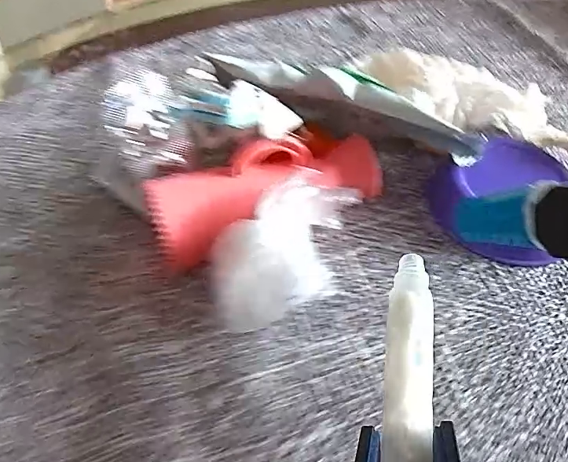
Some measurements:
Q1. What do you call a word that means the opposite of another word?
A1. An antonym

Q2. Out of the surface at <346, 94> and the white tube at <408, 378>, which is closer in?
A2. white tube at <408, 378>

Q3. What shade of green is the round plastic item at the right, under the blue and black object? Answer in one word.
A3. Purple

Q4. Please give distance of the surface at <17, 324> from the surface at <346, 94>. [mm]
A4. 166

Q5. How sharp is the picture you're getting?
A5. Blurry, with motion streaks

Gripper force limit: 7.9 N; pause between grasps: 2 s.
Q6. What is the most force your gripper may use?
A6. 7.9 N

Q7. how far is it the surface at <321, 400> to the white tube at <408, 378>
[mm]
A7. 43

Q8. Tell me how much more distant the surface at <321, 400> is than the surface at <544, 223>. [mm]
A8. 45

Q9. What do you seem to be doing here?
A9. I seem to be picking up or moving a white tube near a pile of mixed items on the carpet.

